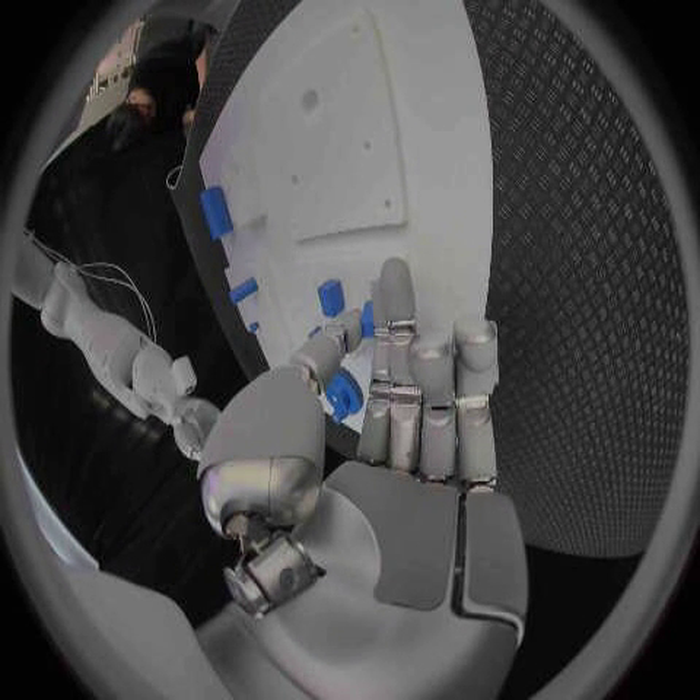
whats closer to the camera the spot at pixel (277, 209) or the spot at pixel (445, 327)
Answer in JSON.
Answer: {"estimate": "spot at pixel (445, 327)"}
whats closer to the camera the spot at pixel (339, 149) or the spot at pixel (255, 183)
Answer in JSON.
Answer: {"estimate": "spot at pixel (339, 149)"}
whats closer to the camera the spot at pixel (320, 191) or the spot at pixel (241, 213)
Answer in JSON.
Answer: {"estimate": "spot at pixel (320, 191)"}
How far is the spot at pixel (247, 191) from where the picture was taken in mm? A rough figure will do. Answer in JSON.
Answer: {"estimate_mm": 163}
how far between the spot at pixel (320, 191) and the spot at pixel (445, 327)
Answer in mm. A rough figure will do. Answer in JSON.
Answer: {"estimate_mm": 119}
